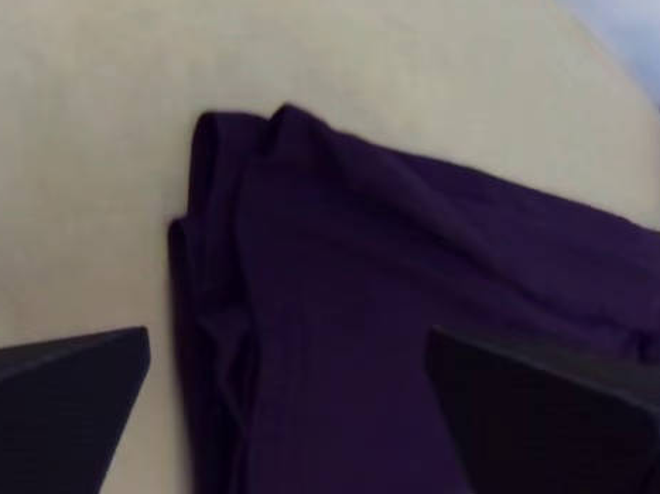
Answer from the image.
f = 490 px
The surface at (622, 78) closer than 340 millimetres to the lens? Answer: No
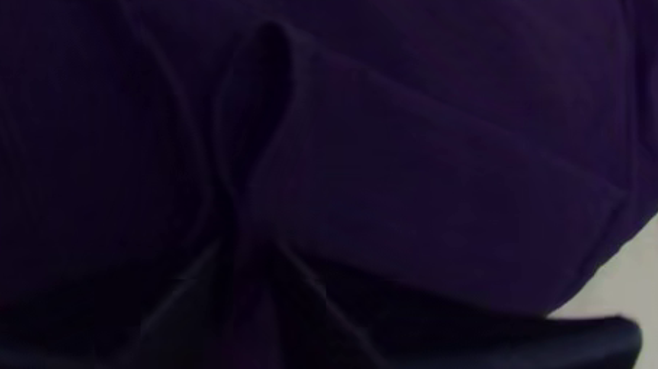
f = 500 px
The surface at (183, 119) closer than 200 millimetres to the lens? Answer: Yes
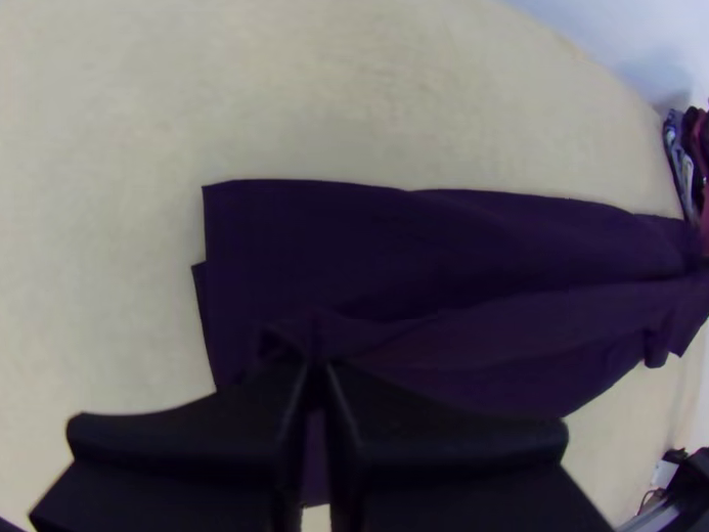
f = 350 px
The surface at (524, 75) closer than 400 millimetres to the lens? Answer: Yes
